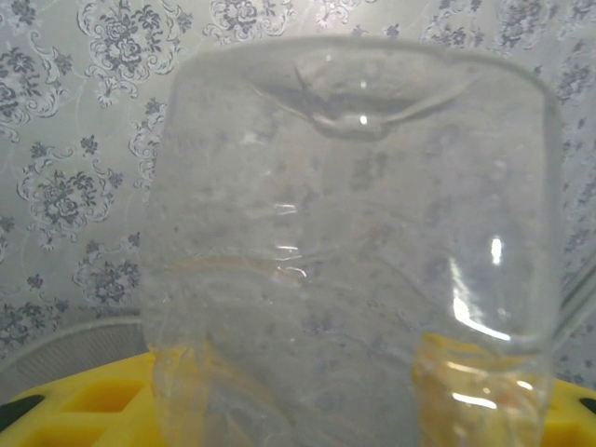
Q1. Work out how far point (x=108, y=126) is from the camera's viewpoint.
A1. approx. 268 mm

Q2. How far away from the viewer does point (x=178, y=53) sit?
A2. approx. 262 mm

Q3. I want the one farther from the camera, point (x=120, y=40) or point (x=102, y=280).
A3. point (x=102, y=280)

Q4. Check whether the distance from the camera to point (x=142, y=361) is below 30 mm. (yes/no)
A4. no

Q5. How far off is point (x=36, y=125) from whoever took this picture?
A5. approx. 253 mm

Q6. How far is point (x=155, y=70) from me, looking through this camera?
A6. approx. 263 mm

